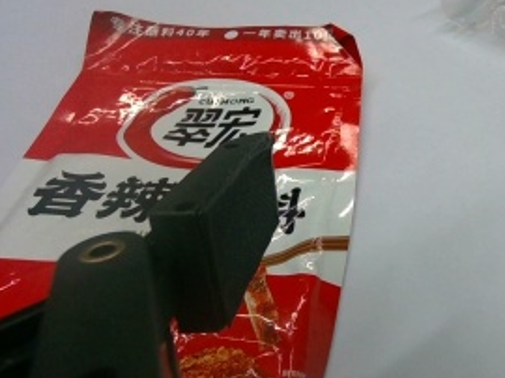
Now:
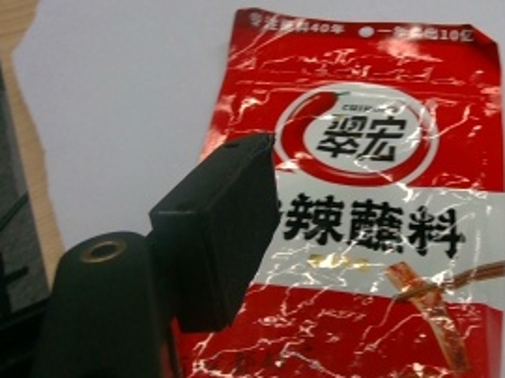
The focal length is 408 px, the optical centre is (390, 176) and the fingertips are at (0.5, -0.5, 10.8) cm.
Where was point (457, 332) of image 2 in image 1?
[273, 302]
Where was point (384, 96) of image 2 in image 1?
[242, 90]
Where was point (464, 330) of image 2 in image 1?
[282, 301]
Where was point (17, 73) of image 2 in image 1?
out of view
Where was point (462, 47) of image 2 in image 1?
[325, 45]
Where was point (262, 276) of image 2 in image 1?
[56, 254]
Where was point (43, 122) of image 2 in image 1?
out of view
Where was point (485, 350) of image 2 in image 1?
[306, 323]
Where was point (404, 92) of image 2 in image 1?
[263, 86]
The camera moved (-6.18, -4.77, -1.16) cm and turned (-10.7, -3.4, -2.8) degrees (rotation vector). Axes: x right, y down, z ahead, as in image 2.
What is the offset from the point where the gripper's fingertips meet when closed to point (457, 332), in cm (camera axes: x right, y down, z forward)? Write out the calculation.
Match in image 1: (273, 302)
Lens distortion: small
Without the rotation = (273, 302) rotated by (10.7, 3.4, 2.8) degrees = (299, 216)
Shift in x = 299 - 457 = -158 px
Pixels from centre = 299 - 390 = -91 px
Depth = (focal length * move right - pixels from centre * move ahead) / shift = (408 * (-6.18) - (-91) * (-1.16)) / (-158) = (-2521.44 - 105.56) / (-158) = -2627 / (-158) = 16.6 cm
Right of the camera = (x - centre x) * depth / focal length = (457 - 390) * 16.6 / 408 = 2.7 cm
Down from the camera = (y - centre y) * depth / focal length = (332 - 176) * 16.6 / 408 = 6.3 cm
From the fingertips = (right, down, depth) - fingertips = (2.7, 6.3, 16.6) - (0.5, -0.5, 10.8) = (2.2, 6.8, 5.8) cm
Between the fingers? no
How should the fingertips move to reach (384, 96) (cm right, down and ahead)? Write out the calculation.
Match in image 1: (242, 90)
Lens distortion: small
Without the rotation = (242, 90) rotated by (10.7, 3.4, 2.8) degrees = (267, 2)
Shift in x = 267 - 384 = -117 px
Pixels from centre = 267 - 390 = -123 px
Depth = (focal length * move right - pixels from centre * move ahead) / shift = (408 * (-6.18) - (-123) * (-1.16)) / (-117) = (-2521.44 - 142.68) / (-117) = -2664.12 / (-117) = 22.8 cm
Right of the camera = (x - centre x) * depth / focal length = (384 - 390) * 22.8 / 408 = -0.3 cm
Down from the camera = (y - centre y) * depth / focal length = (96 - 176) * 22.8 / 408 = -4.5 cm
From the fingertips = (right, down, depth) - fingertips = (-0.3, -4.5, 22.8) - (0.5, -0.5, 10.8) = (-0.8, -4.0, 12.0) cm
Between the fingers? no
